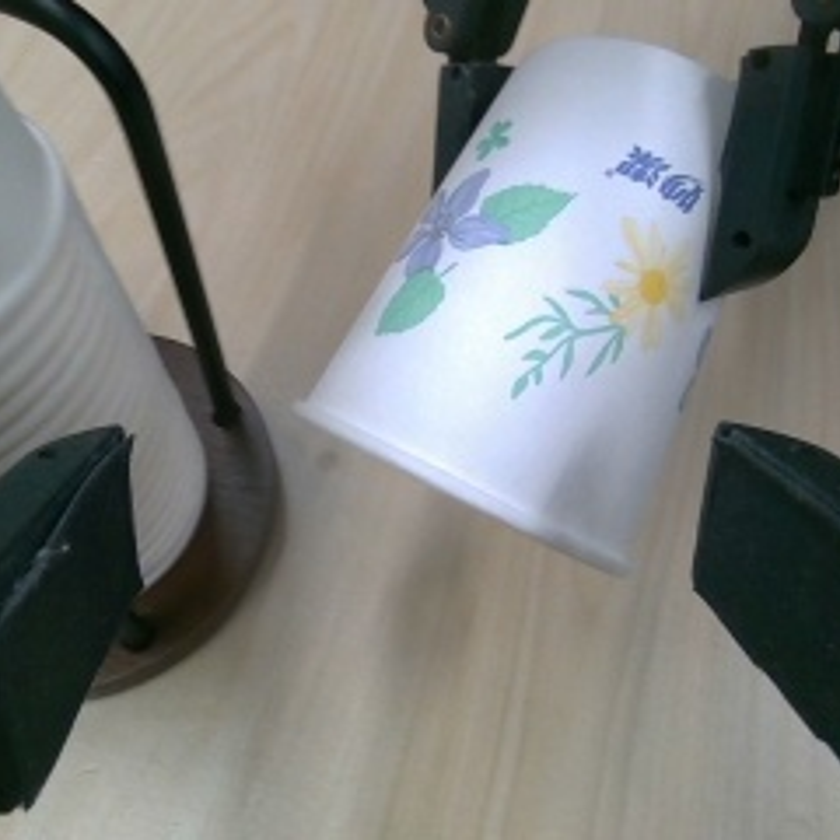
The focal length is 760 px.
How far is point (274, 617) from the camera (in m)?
0.198
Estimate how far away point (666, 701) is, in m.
0.184
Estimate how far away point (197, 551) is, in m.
0.196
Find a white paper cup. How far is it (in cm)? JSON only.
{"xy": [505, 379], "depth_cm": 11.7}
